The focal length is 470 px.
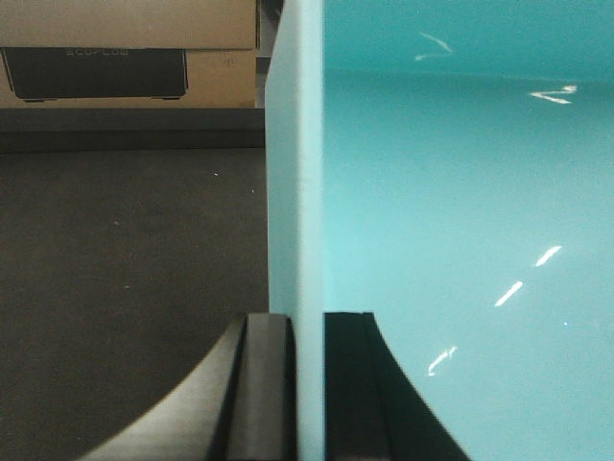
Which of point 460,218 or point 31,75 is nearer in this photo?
point 460,218

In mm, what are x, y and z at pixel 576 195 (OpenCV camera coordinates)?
(130, -7, 223)

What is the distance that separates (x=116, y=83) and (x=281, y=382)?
739 millimetres

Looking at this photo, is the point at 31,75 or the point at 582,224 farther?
the point at 31,75

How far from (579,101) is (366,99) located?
4.13 inches

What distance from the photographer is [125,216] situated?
0.703 meters

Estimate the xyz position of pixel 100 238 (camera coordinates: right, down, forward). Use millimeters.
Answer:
(-271, 39, 661)

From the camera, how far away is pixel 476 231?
21.7 cm

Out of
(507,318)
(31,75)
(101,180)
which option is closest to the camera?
(507,318)

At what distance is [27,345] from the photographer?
1.730 ft

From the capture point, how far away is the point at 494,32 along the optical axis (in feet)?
0.698

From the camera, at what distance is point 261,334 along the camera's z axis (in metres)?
0.098

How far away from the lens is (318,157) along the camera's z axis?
0.318 feet

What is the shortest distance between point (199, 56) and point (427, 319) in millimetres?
639

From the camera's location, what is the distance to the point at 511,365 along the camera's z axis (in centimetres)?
20.5

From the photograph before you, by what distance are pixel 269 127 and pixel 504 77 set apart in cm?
12.4

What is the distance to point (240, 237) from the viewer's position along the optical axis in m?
0.692

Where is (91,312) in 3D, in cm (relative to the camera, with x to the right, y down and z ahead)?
(-24.3, 12.2, 56.9)

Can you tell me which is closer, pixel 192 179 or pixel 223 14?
pixel 223 14

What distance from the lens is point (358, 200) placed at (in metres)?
0.222

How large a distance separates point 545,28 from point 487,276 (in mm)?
113

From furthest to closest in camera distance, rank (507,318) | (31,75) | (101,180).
(101,180) → (31,75) → (507,318)

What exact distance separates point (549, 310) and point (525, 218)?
42mm
